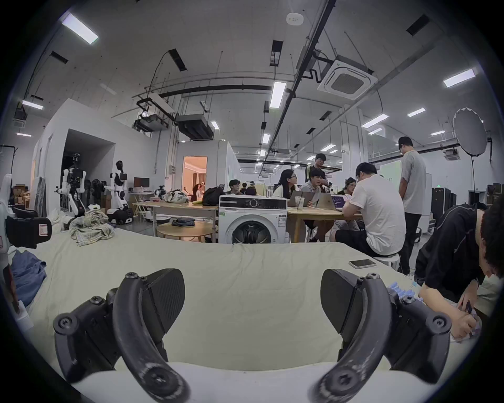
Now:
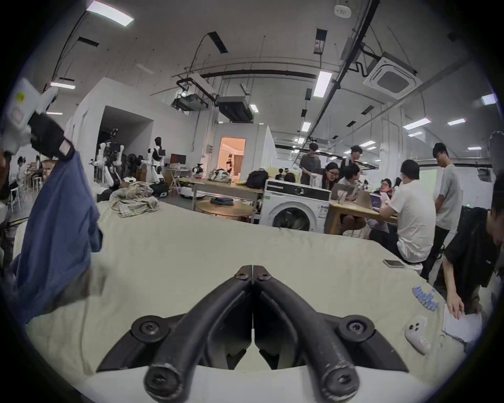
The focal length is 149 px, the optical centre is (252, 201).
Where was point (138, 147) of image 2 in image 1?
[102, 172]
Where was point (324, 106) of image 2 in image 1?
[281, 117]
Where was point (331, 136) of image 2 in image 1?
[292, 145]
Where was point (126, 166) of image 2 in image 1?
[91, 193]
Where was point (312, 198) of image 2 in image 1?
[268, 209]
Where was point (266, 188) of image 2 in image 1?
[220, 204]
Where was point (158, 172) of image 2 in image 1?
[121, 198]
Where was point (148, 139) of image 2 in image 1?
[110, 163]
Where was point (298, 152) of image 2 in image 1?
[261, 164]
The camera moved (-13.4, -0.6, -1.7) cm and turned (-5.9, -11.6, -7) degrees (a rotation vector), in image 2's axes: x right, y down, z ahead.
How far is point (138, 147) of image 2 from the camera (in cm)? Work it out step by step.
In image 1: (102, 172)
Lens distortion: too large to triangulate
Estimated depth ~ 393.3 cm
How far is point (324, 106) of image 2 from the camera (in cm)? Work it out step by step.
In image 1: (281, 117)
Lens distortion: too large to triangulate
Estimated depth ~ 414.2 cm
